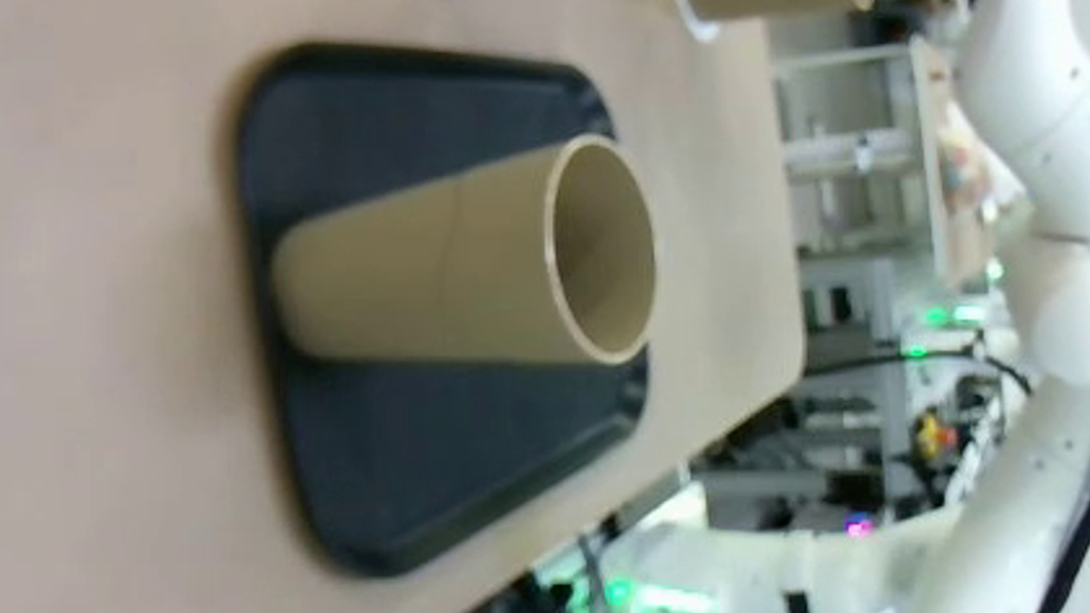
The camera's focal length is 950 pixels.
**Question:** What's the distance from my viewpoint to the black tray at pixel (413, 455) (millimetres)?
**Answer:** 487 millimeters.

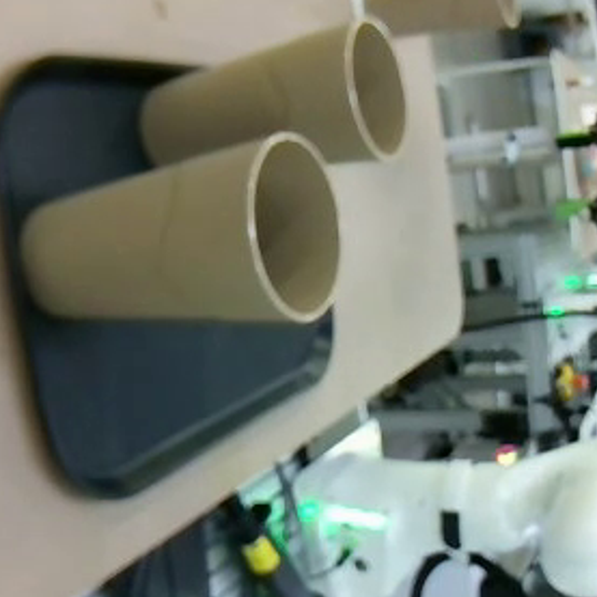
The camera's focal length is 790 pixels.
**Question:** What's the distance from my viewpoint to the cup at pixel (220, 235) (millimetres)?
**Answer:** 324 millimeters.

